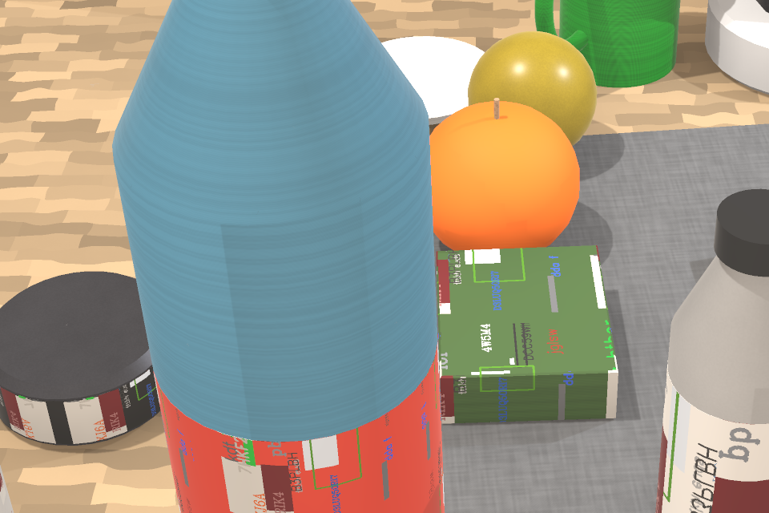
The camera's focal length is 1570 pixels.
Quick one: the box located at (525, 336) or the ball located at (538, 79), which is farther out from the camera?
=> the ball
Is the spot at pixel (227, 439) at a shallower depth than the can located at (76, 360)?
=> yes
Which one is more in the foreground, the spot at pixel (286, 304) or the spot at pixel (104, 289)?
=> the spot at pixel (286, 304)
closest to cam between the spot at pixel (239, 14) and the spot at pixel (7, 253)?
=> the spot at pixel (239, 14)
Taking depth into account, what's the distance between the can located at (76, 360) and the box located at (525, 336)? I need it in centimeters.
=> roughly 19.2 cm
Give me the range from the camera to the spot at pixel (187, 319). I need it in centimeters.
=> roughly 42.9 cm
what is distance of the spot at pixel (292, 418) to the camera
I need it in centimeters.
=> roughly 44.2 cm
